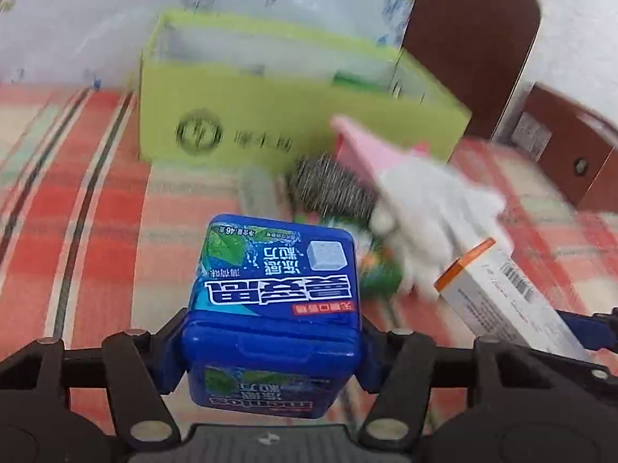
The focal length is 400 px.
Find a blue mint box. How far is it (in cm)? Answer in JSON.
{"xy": [272, 325], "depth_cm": 11.5}
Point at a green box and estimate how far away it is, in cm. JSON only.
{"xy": [233, 92], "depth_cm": 27.4}
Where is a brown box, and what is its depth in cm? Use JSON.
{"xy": [595, 165], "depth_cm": 39.3}
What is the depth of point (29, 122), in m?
0.317
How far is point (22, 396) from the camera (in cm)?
6.4
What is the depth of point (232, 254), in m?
0.132
